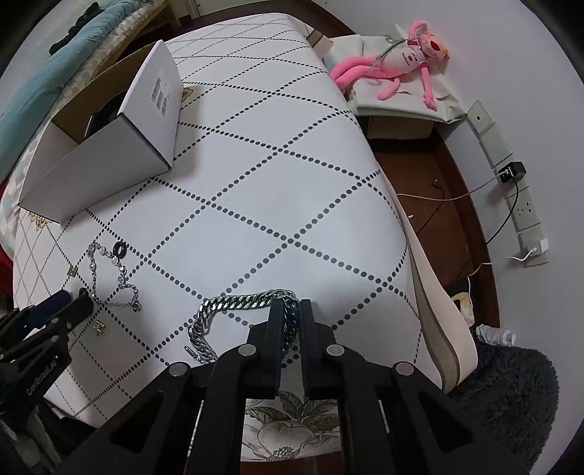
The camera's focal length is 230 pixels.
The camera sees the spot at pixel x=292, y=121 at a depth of 6 in.
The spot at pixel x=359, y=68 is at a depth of 18 in.
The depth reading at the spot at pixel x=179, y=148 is 6 in.
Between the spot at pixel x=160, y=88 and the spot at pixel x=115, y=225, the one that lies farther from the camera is the spot at pixel x=115, y=225.
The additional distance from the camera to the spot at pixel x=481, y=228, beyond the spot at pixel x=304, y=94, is 13 in.
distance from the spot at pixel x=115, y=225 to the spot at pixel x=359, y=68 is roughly 26 in
